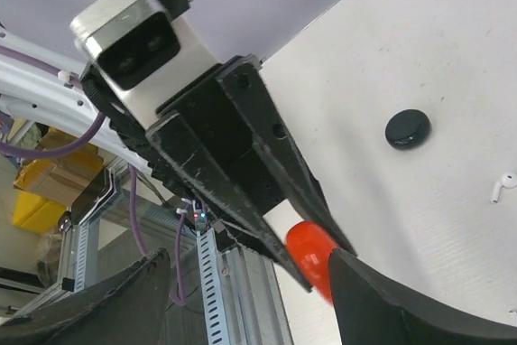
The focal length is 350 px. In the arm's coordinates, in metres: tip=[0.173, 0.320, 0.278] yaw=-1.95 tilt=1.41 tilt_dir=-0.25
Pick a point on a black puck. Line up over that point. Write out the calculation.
Black puck: at (409, 126)
Where the gripper would land: (298, 278)
Error right in the image ≈ 0.044 m
Error up in the image ≈ 0.219 m
Image right, in the arm's axes = (cos(yaw), sin(yaw)) = (cos(-1.95), sin(-1.95)) = (-0.370, -0.929)
Image up, in the arm's axes = (-sin(yaw), cos(yaw)) = (0.929, -0.370)
Move = error right · image right + error up · image up = 0.044 · (-0.370, -0.929) + 0.219 · (0.929, -0.370) = (0.187, -0.122) m
Goal = tip + move = (0.173, 0.320) + (0.187, -0.122) = (0.360, 0.198) m
Length of the move = √(0.187² + (-0.122)²) = 0.223 m
Lined up already (within 0.02 m)? 0.223 ≥ 0.02, so no
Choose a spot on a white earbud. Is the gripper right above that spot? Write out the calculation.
White earbud: at (509, 181)
Where the gripper would land: (298, 278)
Error right in the image ≈ 0.114 m
Error up in the image ≈ 0.126 m
Image right, in the arm's axes = (cos(yaw), sin(yaw)) = (cos(-1.95), sin(-1.95)) = (-0.370, -0.929)
Image up, in the arm's axes = (-sin(yaw), cos(yaw)) = (0.929, -0.370)
Move = error right · image right + error up · image up = 0.114 · (-0.370, -0.929) + 0.126 · (0.929, -0.370) = (0.075, -0.153) m
Goal = tip + move = (0.173, 0.320) + (0.075, -0.153) = (0.248, 0.167) m
Length of the move = √(0.075² + (-0.153)²) = 0.170 m
Lined up (within 0.02 m)? 0.170 ≥ 0.02, so no
